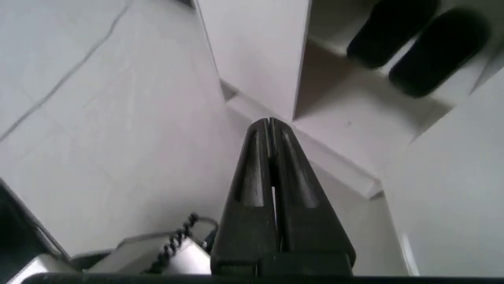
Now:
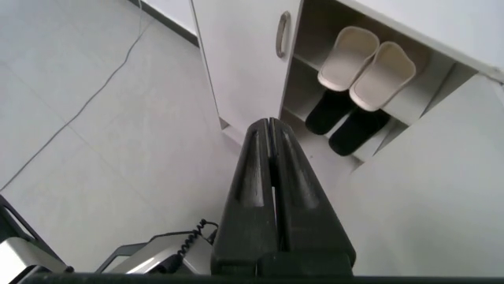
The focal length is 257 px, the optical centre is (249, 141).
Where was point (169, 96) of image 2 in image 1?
[160, 67]
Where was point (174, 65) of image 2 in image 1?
[166, 33]
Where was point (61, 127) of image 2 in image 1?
[31, 110]
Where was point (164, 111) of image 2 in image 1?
[153, 84]
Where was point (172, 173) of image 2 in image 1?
[162, 159]
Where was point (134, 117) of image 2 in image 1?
[116, 93]
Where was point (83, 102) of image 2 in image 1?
[58, 80]
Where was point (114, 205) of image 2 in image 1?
[88, 201]
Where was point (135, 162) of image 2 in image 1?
[115, 146]
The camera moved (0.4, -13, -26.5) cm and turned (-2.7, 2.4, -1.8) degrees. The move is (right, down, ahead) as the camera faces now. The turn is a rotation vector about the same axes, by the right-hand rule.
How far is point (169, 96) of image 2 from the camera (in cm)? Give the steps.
In image 1: (160, 67)
Lens distortion: small
Corrected for the turn = (160, 67) rotated by (2.7, -2.4, 1.8) degrees = (149, 49)
Parallax in y = 49 − 96 = -47 px
Pixels from centre = 49 − 141 = -92 px
Depth = (focal length × move down − pixels from centre × move ahead) / parallax = (257 × (-13) − (-92) × (-26.5)) / (-47) = (-3341 − 2438) / (-47) = -5779 / (-47) = 123.0 cm
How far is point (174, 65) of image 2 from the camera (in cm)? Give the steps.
In image 1: (166, 33)
Lens distortion: small
Corrected for the turn = (166, 33) rotated by (2.7, -2.4, 1.8) degrees = (156, 14)
Parallax in y = 14 − 65 = -51 px
Pixels from centre = 14 − 141 = -127 px
Depth = (focal length × move down − pixels from centre × move ahead) / parallax = (257 × (-13) − (-127) × (-26.5)) / (-51) = (-3341 − 3365.5) / (-51) = -6706.5 / (-51) = 131.5 cm
